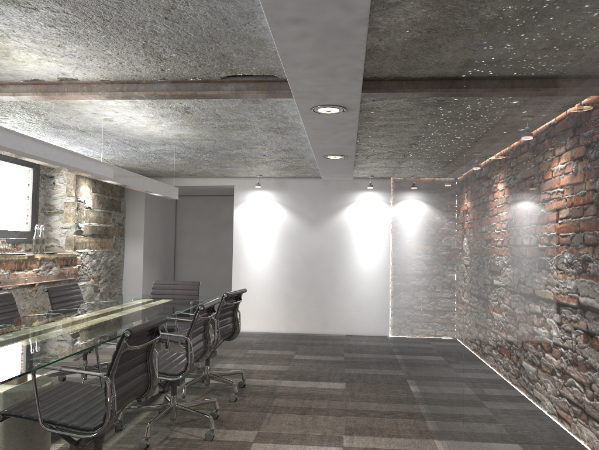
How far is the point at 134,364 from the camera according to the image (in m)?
2.50

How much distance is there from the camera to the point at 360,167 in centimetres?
620

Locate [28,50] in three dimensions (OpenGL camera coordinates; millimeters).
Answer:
(-1346, 867, -2576)

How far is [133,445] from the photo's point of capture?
10.1 ft

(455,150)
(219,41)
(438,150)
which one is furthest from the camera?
(438,150)

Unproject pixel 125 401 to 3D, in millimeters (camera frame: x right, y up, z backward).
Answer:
(-798, -808, -2378)

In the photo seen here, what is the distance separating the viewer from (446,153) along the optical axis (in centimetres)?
315

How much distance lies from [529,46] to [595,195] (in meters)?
0.71

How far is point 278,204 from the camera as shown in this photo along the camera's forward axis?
723 cm

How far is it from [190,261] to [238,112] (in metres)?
5.35

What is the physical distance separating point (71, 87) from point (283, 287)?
4.56 m

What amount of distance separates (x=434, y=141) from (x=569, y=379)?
7.98 ft

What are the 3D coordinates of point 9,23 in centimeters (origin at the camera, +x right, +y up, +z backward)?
(-127, 88, -227)

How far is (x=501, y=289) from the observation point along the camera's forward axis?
2003 millimetres

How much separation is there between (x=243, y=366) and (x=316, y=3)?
13.3 feet

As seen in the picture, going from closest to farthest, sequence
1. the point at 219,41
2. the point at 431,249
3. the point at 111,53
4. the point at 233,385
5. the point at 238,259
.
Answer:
the point at 219,41 < the point at 111,53 < the point at 431,249 < the point at 233,385 < the point at 238,259

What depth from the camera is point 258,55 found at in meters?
2.61

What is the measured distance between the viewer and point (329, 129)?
361 cm

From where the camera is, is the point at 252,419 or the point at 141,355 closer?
the point at 141,355

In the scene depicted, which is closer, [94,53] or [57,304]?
[94,53]

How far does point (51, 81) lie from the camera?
121 inches

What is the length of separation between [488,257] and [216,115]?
92.8 inches

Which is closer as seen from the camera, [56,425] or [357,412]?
[56,425]
